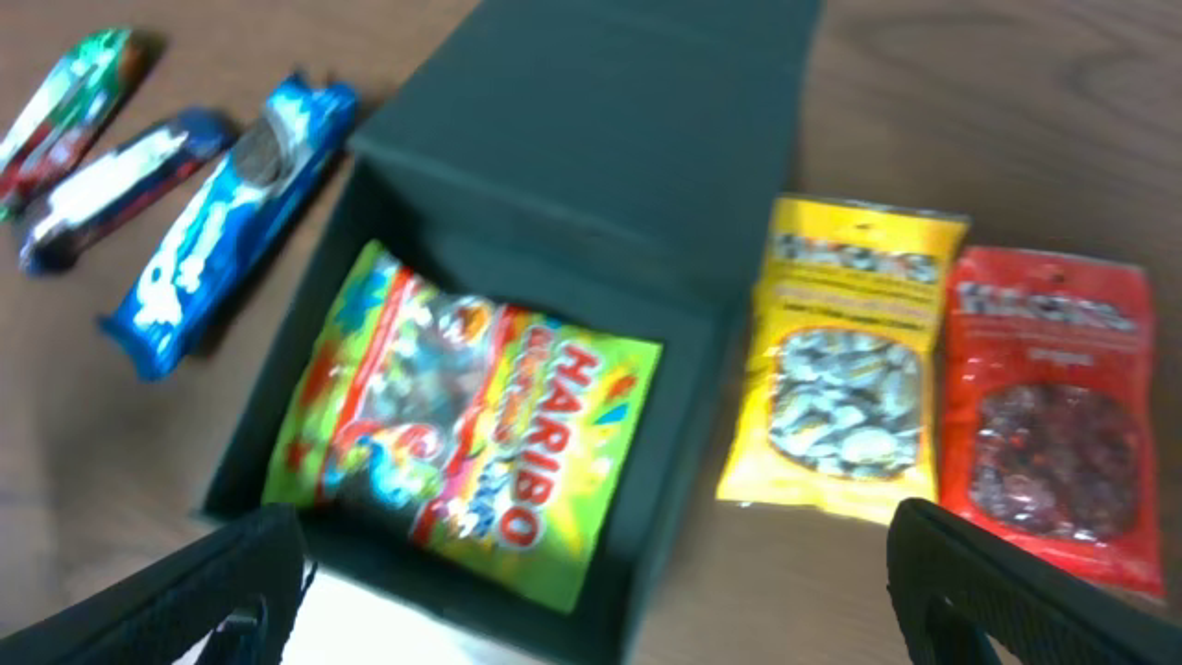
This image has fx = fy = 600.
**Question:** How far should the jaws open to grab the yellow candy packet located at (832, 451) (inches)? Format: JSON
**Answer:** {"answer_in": 3.7}

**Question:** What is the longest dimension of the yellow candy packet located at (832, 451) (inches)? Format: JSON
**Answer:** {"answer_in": 6.5}

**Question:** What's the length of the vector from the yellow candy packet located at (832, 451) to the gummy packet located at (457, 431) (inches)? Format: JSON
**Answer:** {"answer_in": 7.6}

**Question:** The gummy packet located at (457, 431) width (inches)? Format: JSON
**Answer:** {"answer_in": 6.6}

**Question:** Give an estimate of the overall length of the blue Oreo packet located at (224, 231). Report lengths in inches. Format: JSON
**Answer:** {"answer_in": 7.4}

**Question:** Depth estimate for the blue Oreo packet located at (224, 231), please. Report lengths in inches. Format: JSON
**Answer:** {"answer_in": 12.7}

